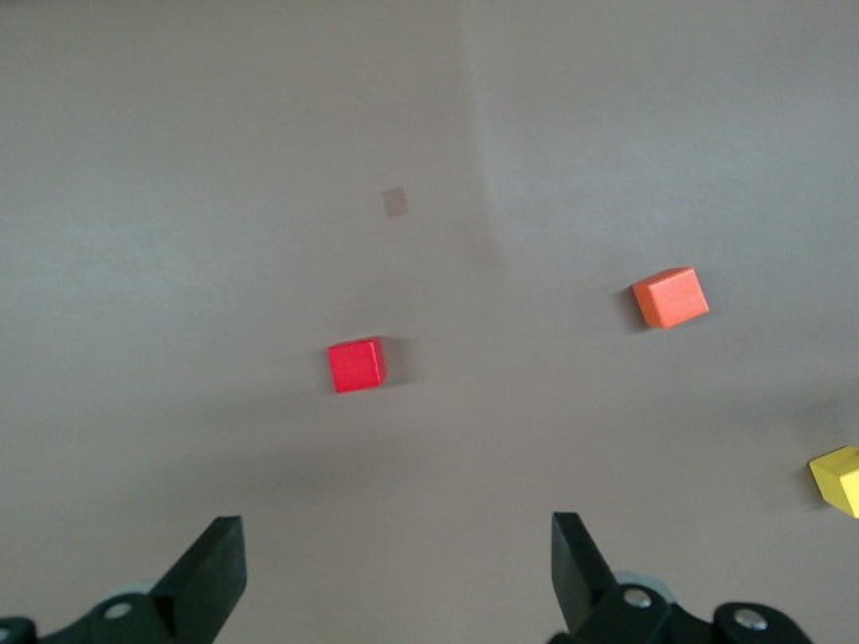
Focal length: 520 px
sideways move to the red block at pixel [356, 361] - 70 mm left.
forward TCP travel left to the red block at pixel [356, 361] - 376 mm.
